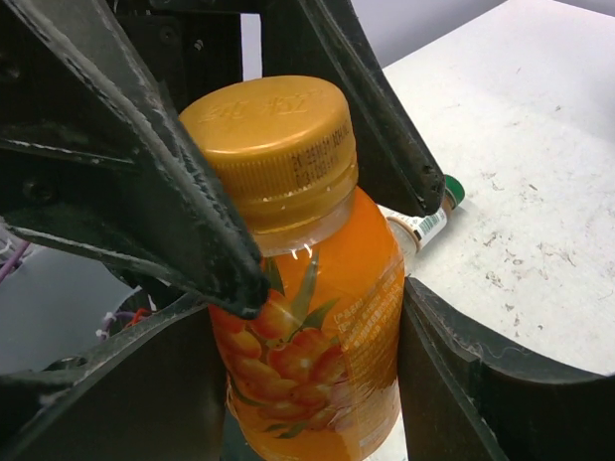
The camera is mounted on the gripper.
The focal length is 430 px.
camera-to-pixel x=164, y=194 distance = 83 mm
depth at pixel x=269, y=96 = 97 mm
which farther pixel x=581, y=353 vs pixel x=299, y=279 = Pixel x=581, y=353
